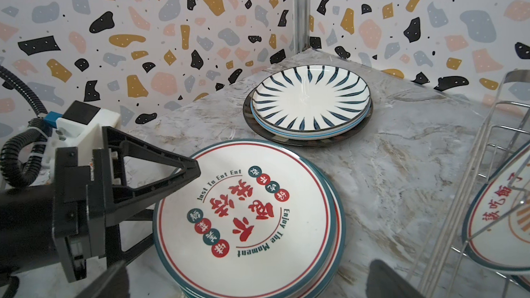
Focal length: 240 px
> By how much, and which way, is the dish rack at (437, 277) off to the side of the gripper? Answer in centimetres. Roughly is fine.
18 centimetres to the right
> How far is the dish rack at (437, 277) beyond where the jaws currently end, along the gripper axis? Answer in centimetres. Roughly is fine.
9 centimetres
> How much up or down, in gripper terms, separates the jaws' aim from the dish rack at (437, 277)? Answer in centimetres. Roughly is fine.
13 centimetres down
